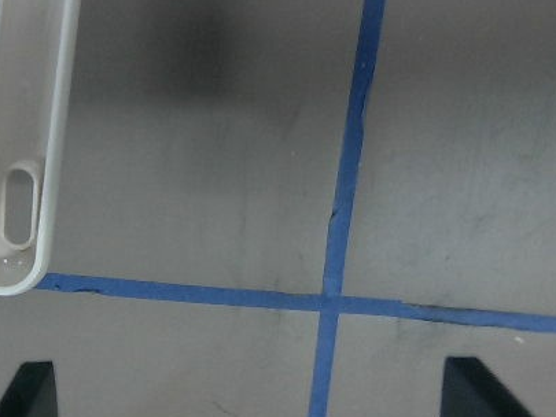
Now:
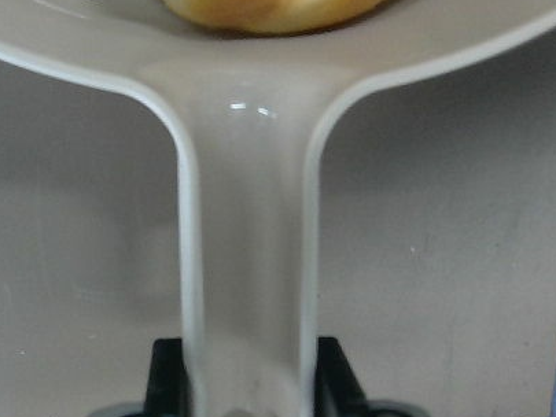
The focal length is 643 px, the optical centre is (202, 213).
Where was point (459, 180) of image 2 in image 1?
[254, 78]
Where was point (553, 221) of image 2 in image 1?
[323, 123]
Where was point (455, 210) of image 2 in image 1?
[250, 101]
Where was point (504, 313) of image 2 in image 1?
[286, 193]
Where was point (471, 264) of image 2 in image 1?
[262, 147]
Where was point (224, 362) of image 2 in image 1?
[31, 107]
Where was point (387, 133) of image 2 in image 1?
[204, 33]
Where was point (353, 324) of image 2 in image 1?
[172, 182]
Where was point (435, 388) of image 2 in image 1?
[232, 250]
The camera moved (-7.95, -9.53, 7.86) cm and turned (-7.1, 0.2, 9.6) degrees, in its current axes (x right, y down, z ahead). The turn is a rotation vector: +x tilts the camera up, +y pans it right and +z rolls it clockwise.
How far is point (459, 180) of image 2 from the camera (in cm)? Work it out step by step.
In image 1: (254, 78)
Lens distortion: small
Corrected for the turn = (254, 78) rotated by (7.1, -0.2, -9.6) degrees = (223, -14)
Shift in x = 223 - 459 = -236 px
Pixels from centre = 223 - 202 = 21 px
Depth = (focal length * move right - pixels from centre * move ahead) / shift = (643 * (-7.95) - 21 * 7.86) / (-236) = (-5111.85 - 165.06) / (-236) = -5276.91 / (-236) = 22.4 cm
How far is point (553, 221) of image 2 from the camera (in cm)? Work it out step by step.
In image 1: (323, 123)
Lens distortion: small
Corrected for the turn = (323, 123) rotated by (7.1, -0.2, -9.6) degrees = (300, 21)
Shift in x = 300 - 553 = -253 px
Pixels from centre = 300 - 202 = 98 px
Depth = (focal length * move right - pixels from centre * move ahead) / shift = (643 * (-7.95) - 98 * 7.86) / (-253) = (-5111.85 - 770.28) / (-253) = -5882.13 / (-253) = 23.2 cm
